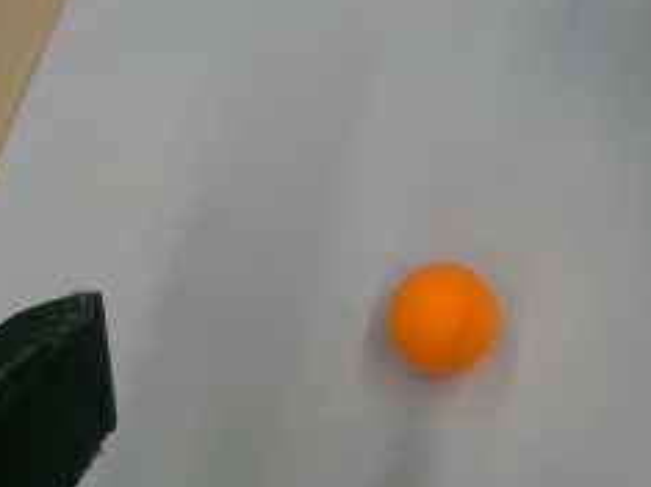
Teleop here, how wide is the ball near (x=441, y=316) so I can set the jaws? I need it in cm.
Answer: Probably around 4.0cm.
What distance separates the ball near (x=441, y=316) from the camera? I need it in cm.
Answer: Around 20.3cm.
